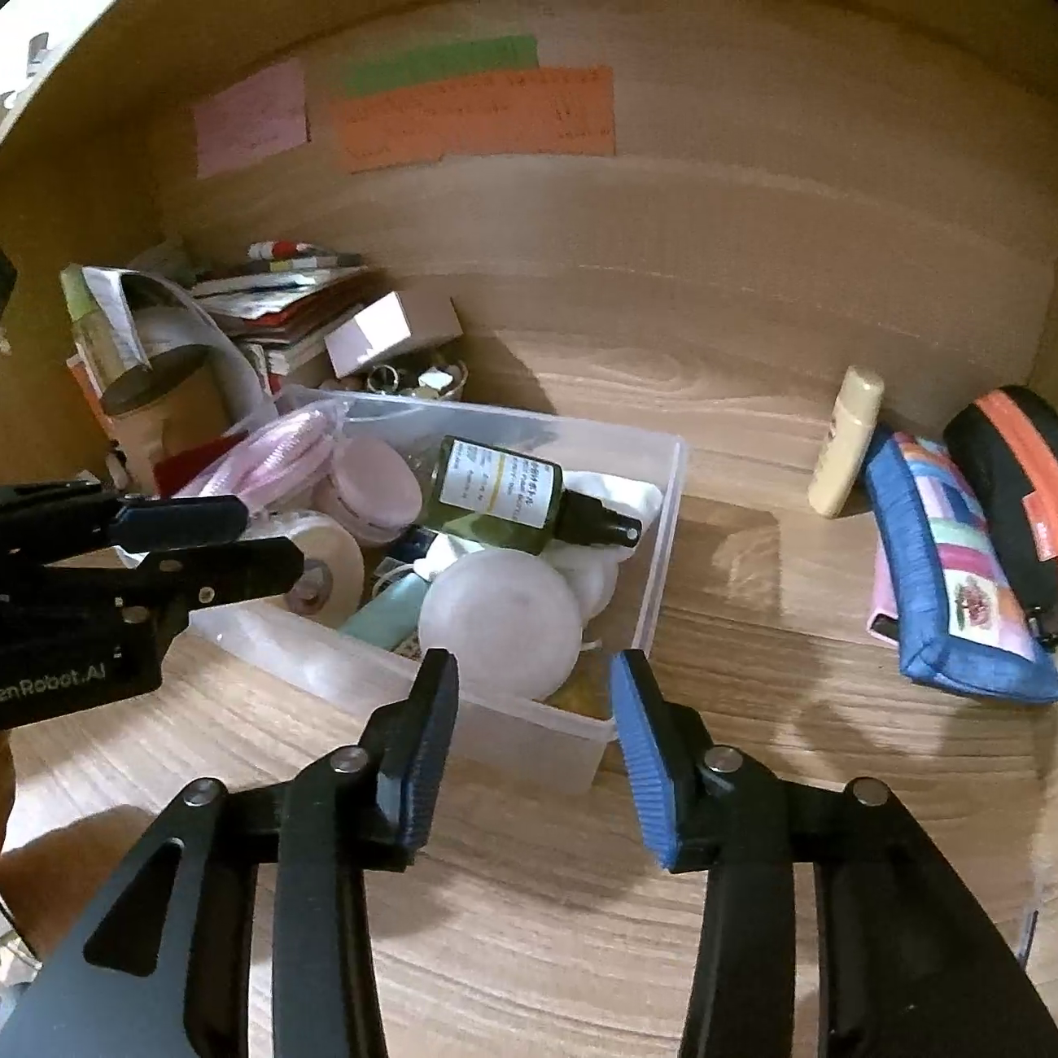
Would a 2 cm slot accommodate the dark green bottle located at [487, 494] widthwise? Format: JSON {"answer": false}
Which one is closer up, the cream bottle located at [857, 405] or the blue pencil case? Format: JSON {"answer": "blue pencil case"}
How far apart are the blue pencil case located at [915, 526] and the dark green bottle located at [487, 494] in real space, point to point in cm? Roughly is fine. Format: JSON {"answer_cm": 22}
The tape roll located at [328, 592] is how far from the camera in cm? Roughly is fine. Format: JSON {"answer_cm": 23}
